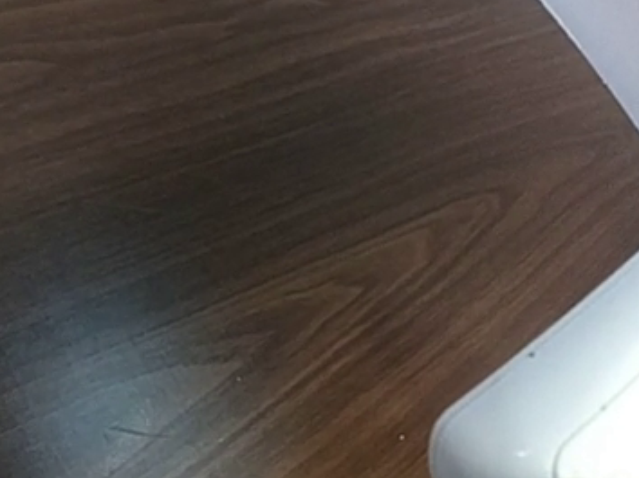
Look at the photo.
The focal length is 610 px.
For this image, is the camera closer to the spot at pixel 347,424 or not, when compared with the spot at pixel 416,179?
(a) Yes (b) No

(a) Yes

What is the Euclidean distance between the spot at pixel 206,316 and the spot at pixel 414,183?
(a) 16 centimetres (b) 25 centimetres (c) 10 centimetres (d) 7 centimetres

(a) 16 centimetres

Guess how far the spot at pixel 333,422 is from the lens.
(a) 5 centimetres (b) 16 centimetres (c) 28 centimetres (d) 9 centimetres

(c) 28 centimetres

